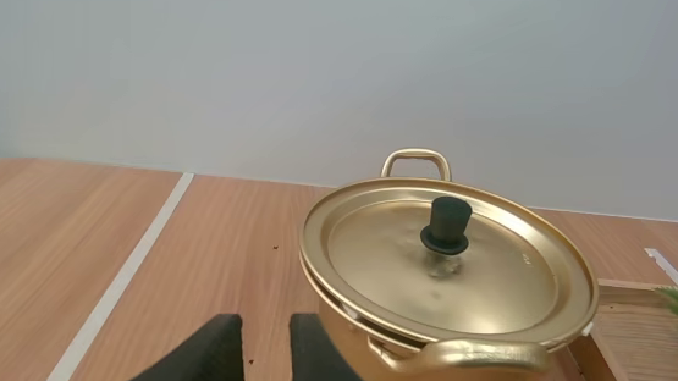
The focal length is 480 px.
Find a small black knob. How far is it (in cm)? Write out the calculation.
Position in the image: (446, 225)
Edge pixels: (440, 253), (454, 197)
Span in the image = √((454 - 440)² + (253 - 197)²) = 58 px
Real span ≈ 3.3 cm
Depth = focal length × real span / span in the image = 480 × 3.3 / 58 = 27.3 cm
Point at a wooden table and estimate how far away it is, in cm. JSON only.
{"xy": [29, 241], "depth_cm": 37.5}
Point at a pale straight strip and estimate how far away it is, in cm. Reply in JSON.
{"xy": [115, 291], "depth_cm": 33.3}
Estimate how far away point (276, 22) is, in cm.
40.8
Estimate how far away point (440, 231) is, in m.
0.269
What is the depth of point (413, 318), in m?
0.230
